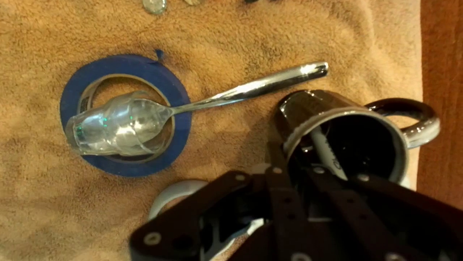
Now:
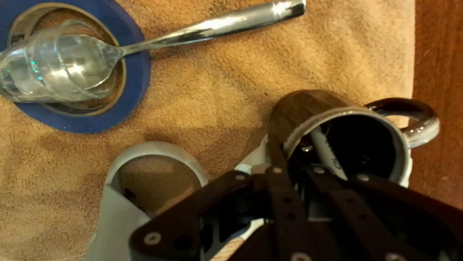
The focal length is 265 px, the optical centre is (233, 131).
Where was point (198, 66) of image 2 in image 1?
[232, 116]
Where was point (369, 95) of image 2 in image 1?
hidden
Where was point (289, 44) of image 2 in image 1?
hidden
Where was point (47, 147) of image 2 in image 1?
[99, 187]
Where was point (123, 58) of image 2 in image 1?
[172, 116]
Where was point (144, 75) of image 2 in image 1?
[189, 128]
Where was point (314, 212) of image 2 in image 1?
on the gripper
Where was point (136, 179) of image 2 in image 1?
hidden
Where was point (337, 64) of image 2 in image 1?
hidden
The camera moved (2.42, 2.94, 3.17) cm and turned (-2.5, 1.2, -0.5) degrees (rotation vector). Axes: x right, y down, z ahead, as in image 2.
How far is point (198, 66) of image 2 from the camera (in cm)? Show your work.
Match in image 1: (232, 116)
Lens distortion: small
Without the rotation = (232, 116) rotated by (2.5, -1.2, 0.5) degrees = (227, 104)
Parallax in y = 104 - 66 = 38 px
Pixels from centre = 104 - 131 = -27 px
Depth = (focal length · move down - pixels from centre · move ahead) / parallax = (265 · 2.94 - (-27) · 3.17) / 38 = (779.1 - (-85.59)) / 38 = 864.69 / 38 = 22.8 cm
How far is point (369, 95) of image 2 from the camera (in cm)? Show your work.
Match in image 1: hidden, so can't triangulate
Depth by eye ≈ 24.3 cm
